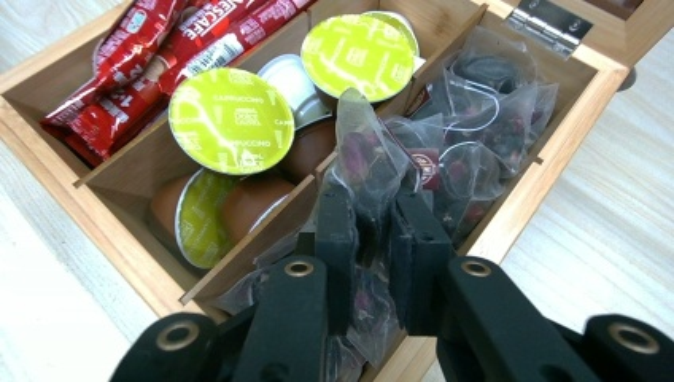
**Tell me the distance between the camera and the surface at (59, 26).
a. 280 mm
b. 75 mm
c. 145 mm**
a

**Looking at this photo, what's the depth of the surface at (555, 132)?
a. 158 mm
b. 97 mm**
a

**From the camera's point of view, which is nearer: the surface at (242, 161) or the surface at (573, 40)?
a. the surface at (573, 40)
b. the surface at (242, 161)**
b

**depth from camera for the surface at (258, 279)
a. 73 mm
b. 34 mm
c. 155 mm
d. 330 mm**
c

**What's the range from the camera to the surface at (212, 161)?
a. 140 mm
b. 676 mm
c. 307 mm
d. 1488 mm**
a

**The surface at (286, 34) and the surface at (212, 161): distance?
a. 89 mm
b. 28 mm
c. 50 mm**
a

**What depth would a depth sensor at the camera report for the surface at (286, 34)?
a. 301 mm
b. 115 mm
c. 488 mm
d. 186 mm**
d

